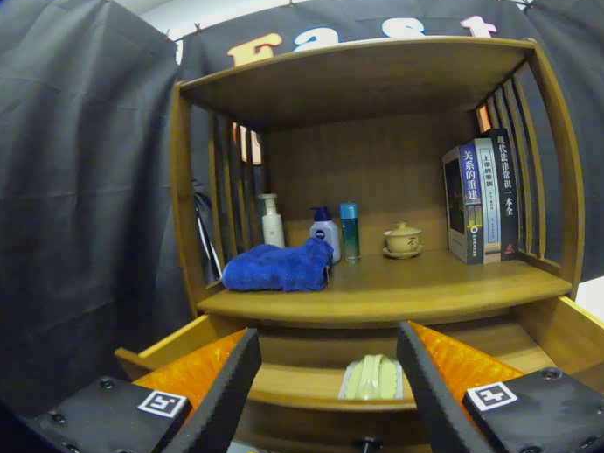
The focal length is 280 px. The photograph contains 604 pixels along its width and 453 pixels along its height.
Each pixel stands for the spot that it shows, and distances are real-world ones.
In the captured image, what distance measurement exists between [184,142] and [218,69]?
101.4 cm

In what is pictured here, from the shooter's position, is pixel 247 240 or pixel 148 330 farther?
pixel 148 330

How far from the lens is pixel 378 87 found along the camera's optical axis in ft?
1.384

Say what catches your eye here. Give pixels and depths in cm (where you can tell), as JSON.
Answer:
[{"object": "countertop", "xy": [407, 293], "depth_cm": 37.4}, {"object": "shelf roof", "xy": [364, 68], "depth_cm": 35.0}, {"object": "blue cloth", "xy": [278, 267], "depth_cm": 43.6}, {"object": "white-and-blue bottle", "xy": [325, 230], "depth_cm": 61.2}, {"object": "white pump bottle", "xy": [272, 221], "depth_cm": 63.8}, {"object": "pale green packet", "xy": [372, 377]}]

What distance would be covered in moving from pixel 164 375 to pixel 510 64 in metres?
0.557

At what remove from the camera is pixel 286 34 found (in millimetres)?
992

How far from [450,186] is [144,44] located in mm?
1393

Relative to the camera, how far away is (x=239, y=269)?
17.09 inches

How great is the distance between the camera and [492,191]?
40.2 cm

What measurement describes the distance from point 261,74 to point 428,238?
0.527 meters

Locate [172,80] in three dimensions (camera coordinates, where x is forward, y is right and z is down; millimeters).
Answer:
(1088, -659, -797)

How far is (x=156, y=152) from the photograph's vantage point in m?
1.005

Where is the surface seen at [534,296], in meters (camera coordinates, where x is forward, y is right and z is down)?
(0.251, 0.286, 0.109)

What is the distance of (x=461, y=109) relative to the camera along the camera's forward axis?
52.4 centimetres

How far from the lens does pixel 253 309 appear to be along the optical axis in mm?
383

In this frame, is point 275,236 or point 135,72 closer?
point 275,236

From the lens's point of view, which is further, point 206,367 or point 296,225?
point 296,225

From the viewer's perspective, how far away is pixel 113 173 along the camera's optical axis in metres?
0.781
